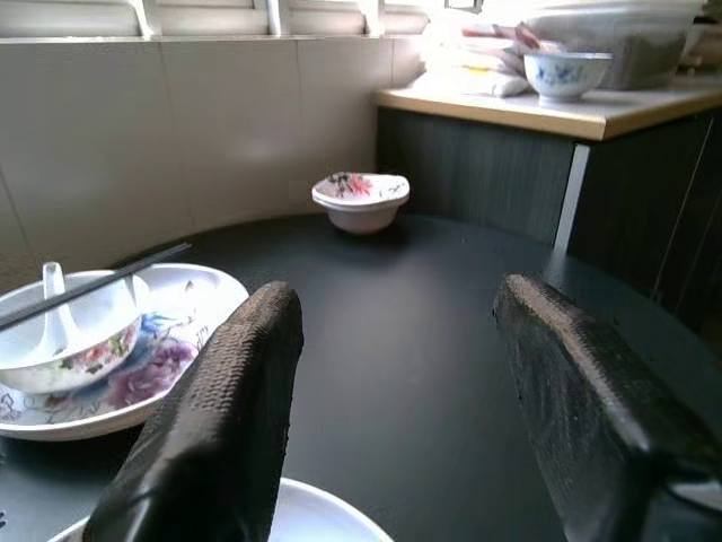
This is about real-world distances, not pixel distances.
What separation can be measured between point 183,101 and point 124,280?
0.920 ft

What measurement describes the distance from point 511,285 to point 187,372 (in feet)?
0.210

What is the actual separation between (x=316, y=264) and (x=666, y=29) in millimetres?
692

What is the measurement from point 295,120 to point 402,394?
0.476 meters

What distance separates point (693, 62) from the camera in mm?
1045

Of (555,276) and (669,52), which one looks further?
(669,52)

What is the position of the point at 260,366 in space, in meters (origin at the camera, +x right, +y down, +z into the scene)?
(-0.015, 0.015, 0.067)

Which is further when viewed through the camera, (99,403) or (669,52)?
(669,52)

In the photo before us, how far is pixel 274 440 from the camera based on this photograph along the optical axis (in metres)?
0.073

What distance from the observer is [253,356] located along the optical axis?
0.222ft

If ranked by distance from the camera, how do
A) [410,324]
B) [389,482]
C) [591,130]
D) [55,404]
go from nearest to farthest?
1. [389,482]
2. [55,404]
3. [410,324]
4. [591,130]

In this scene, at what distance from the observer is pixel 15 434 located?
0.880ft

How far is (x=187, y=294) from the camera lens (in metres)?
0.423

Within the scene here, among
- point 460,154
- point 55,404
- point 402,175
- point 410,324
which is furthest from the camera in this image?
point 402,175

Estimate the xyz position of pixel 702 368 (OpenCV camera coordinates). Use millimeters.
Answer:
(274, 83, 359)

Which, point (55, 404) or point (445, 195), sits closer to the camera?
point (55, 404)

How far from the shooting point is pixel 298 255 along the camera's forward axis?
55.1 centimetres

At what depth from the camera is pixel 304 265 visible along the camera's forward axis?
1.729 ft

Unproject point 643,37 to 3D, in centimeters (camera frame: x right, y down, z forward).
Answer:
(44.2, -35.2, 69.9)

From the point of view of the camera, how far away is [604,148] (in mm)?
523

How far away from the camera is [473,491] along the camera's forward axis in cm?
26.0

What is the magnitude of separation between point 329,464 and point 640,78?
0.790m

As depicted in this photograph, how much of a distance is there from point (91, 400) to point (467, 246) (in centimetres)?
43.8
